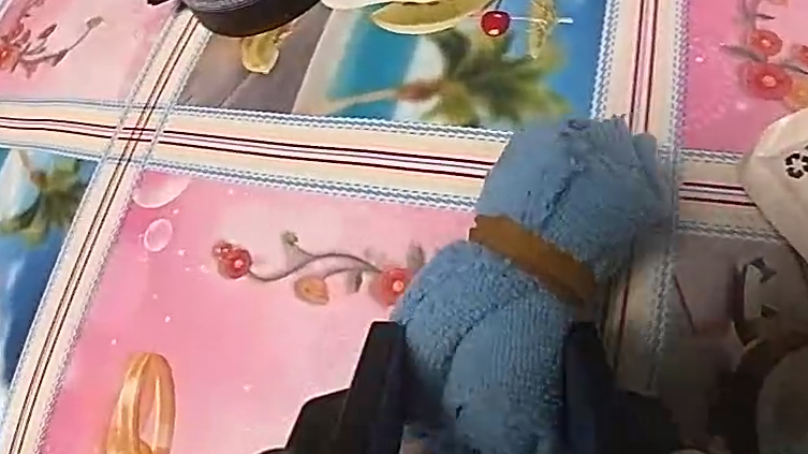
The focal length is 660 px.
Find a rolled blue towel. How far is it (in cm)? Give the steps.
Position in the image: (534, 293)
Endpoints: (455, 446), (593, 119)
Size in the image = sqrt((593 - 455)**2 + (446 - 119)**2) = 355 px
Actual size ~ 6.7 cm
Depth = focal length * actual size / size in the image = 660 * 6.7 / 355 = 12.5 cm
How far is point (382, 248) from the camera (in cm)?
15.5
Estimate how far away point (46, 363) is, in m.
0.154
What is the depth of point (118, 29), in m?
0.221
